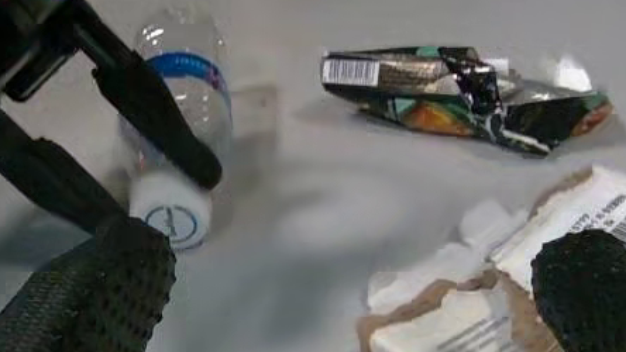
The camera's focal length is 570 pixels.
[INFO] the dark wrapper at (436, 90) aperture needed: 4.2 centimetres
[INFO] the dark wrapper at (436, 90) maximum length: 13.6 centimetres
